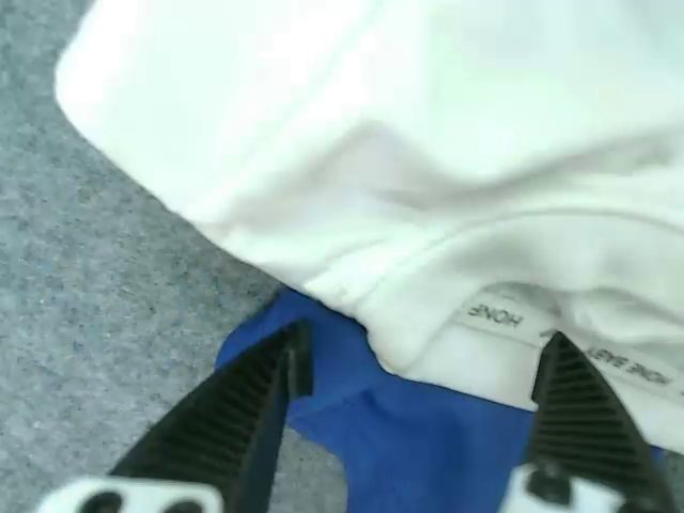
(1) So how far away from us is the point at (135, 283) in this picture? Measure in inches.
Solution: 6.1
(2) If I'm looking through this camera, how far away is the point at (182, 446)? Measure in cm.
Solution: 8.8
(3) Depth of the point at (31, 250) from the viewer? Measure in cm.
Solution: 15.2
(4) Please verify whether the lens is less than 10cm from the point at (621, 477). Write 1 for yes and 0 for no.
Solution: 1
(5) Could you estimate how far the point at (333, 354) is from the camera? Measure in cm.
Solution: 12.7
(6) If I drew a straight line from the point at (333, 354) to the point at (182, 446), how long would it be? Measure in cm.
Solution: 4.9
